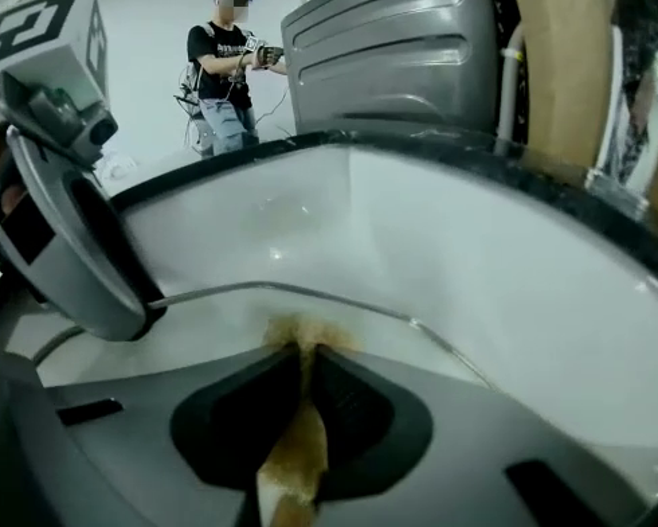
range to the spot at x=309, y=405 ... 0.112 metres.
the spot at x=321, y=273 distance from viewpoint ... 0.189 metres.
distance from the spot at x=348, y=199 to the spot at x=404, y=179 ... 0.067 metres.
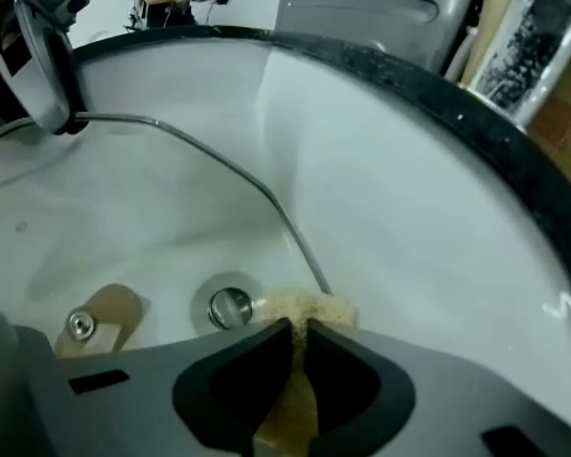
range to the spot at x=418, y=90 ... 0.055 metres.
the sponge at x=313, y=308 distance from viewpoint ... 0.114 metres.
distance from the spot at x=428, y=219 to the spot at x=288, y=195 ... 0.118 metres.
